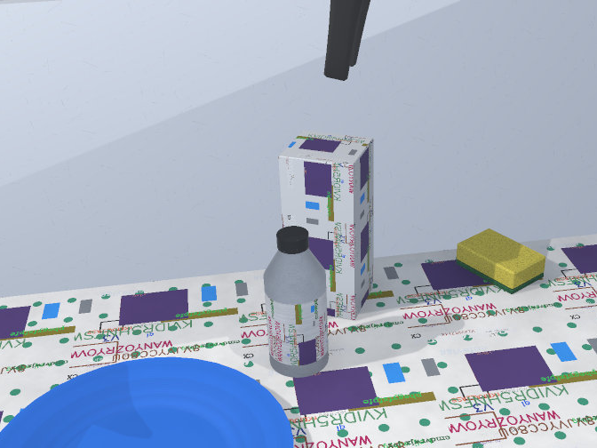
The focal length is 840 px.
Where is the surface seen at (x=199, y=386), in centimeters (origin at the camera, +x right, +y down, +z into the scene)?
(-9.4, 15.4, 80.0)

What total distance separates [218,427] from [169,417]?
0.049 meters

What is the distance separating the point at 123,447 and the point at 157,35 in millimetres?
571

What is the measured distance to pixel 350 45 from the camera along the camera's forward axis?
1.570 feet

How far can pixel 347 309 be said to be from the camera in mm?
895

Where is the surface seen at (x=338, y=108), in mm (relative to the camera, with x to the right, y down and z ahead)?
(57, -164, 1183)

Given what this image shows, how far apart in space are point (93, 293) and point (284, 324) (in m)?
0.283

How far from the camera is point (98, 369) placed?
81.8 cm

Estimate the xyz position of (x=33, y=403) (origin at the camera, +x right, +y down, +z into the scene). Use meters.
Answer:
(-0.244, 0.165, 0.779)

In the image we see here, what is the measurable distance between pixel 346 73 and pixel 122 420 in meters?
0.436

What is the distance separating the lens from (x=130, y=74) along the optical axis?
112.2 cm

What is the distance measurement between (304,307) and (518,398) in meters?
0.219

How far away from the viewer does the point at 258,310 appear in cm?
92.4

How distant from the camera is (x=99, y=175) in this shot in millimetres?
1187

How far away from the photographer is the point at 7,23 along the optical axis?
1.071 meters

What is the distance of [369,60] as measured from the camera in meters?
1.154

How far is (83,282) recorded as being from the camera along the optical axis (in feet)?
4.158
